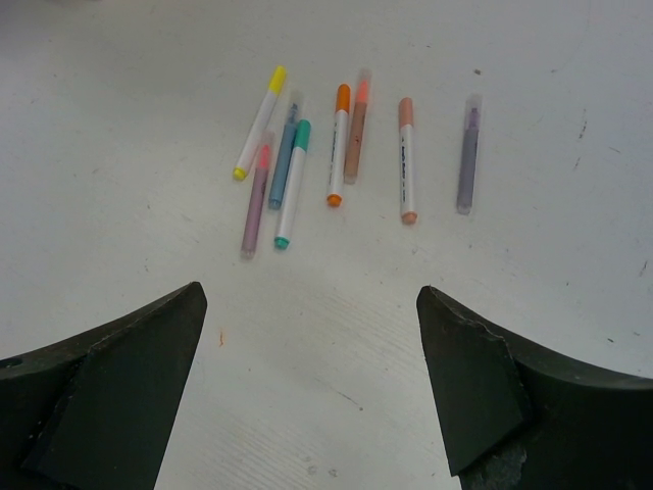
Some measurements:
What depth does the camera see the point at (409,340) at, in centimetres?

About 31.1 cm.

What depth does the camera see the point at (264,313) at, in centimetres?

About 32.1 cm.

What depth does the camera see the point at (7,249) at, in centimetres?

About 34.5 cm.

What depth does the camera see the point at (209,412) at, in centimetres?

About 29.9 cm.

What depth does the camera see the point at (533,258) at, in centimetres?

About 32.8 cm.

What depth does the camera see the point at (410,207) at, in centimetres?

About 33.5 cm.

